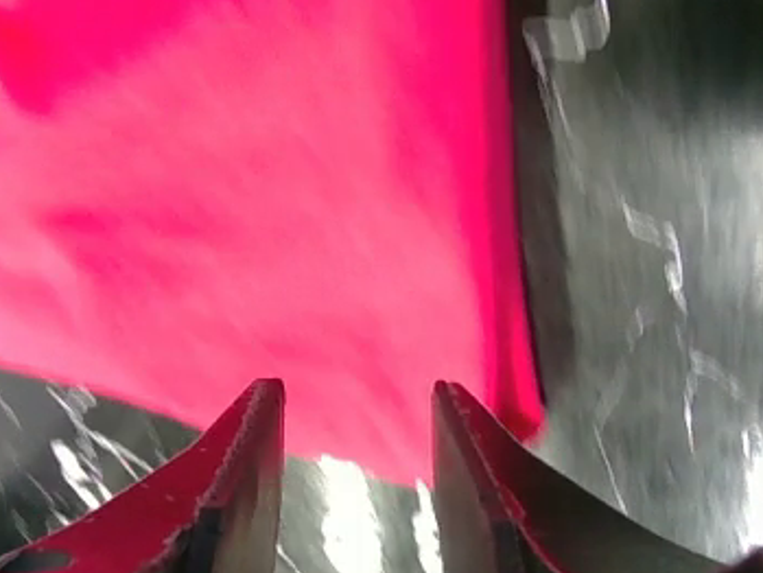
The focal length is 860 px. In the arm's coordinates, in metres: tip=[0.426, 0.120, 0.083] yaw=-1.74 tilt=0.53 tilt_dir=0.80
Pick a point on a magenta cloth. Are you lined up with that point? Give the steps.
Magenta cloth: pixel (134, 22)
Going straight down, the gripper lands at: (473, 234)
Offset right in the image ~ -0.086 m
Offset up in the image ~ 0.039 m
Image right, in the arm's axes = (cos(yaw), sin(yaw)) = (cos(-1.74), sin(-1.74)) = (-0.168, -0.986)
Image up, in the arm's axes = (-sin(yaw), cos(yaw)) = (0.986, -0.168)
Move = offset right * image right + offset up * image up = -0.086 * (-0.168, -0.986) + 0.039 * (0.986, -0.168) = (0.053, 0.078) m
New position = tip + move = (0.426, 0.120) + (0.053, 0.078) = (0.479, 0.198) m
Distance to move = sqrt(0.053**2 + 0.078**2) = 0.094 m
Lined up (within 0.02 m)? 0.094 >= 0.02, so no
